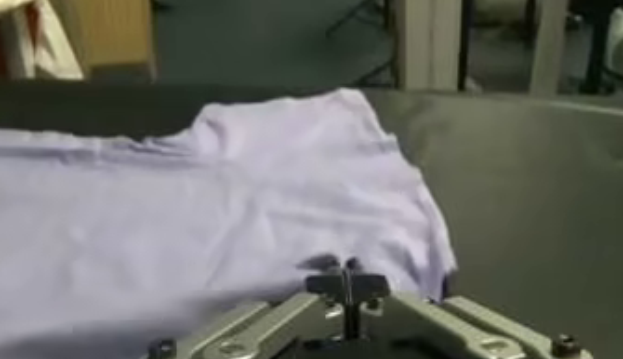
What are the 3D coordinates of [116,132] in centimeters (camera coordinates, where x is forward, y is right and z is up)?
(52.9, -16.9, 4.1)

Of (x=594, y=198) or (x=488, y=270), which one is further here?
(x=594, y=198)

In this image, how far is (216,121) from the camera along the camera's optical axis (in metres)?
0.518

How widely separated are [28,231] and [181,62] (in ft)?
9.159

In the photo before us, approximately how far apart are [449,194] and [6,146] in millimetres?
342

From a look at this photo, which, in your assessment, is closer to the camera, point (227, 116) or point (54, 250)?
point (54, 250)

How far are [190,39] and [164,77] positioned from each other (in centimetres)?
59.0

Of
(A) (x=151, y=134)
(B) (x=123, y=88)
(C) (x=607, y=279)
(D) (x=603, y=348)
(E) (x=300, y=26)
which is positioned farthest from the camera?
(E) (x=300, y=26)

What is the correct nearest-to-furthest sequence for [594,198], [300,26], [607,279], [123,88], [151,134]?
[607,279], [594,198], [151,134], [123,88], [300,26]

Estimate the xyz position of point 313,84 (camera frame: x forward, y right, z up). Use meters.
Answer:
(2.742, 0.009, 0.430)

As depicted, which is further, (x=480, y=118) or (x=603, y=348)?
(x=480, y=118)

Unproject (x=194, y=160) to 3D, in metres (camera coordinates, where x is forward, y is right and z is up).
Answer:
(0.461, -0.088, 0.015)

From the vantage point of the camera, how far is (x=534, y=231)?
38.7 cm

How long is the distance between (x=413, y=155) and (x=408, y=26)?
0.830 m

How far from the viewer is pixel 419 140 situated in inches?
19.49

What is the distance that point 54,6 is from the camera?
2170 millimetres

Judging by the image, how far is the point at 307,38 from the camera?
10.888ft

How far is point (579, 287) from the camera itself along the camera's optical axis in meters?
0.343

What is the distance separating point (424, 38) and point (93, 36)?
1.859 m

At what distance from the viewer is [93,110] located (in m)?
0.569

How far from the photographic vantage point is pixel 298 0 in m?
4.049

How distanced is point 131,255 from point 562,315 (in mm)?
235

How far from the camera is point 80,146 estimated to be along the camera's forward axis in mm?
472
